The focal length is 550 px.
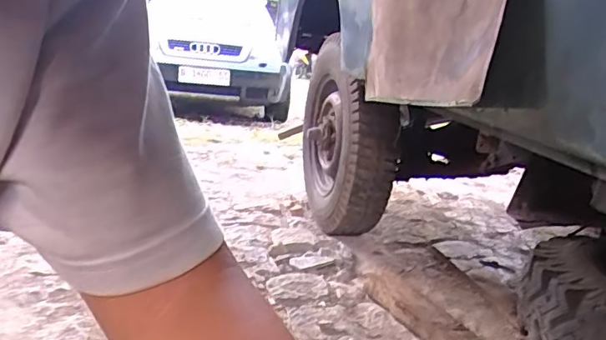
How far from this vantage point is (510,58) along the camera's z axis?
0.686 meters

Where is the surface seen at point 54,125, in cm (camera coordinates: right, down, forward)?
(-9.8, -1.8, 21.7)

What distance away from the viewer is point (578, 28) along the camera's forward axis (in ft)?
2.001

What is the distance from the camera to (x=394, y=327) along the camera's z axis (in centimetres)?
137.2

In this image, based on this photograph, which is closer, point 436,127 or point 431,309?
point 431,309

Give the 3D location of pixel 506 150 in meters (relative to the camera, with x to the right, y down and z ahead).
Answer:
(0.520, -0.050, 1.405)

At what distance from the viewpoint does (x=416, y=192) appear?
2.599 m

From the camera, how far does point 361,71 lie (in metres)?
1.365

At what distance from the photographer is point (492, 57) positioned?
704 mm

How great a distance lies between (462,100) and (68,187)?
2.135 ft

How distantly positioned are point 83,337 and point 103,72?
1078 mm

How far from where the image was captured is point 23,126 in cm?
21.7

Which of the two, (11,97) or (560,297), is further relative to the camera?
(560,297)

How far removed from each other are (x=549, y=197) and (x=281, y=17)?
5.231 feet

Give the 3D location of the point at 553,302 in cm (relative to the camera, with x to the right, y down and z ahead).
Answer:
(52.5, 27.9, 114.9)

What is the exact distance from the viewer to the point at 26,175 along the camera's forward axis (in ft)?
0.717

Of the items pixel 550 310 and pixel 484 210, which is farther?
pixel 484 210

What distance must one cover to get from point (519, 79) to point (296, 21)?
1.542 meters

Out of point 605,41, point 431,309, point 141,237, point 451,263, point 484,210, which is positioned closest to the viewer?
point 141,237

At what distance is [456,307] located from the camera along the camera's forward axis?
1.524m

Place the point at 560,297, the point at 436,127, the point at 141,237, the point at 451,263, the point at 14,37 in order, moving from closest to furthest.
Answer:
the point at 14,37
the point at 141,237
the point at 560,297
the point at 451,263
the point at 436,127

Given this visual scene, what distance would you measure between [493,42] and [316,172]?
136.2cm

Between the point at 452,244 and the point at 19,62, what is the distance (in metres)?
1.856
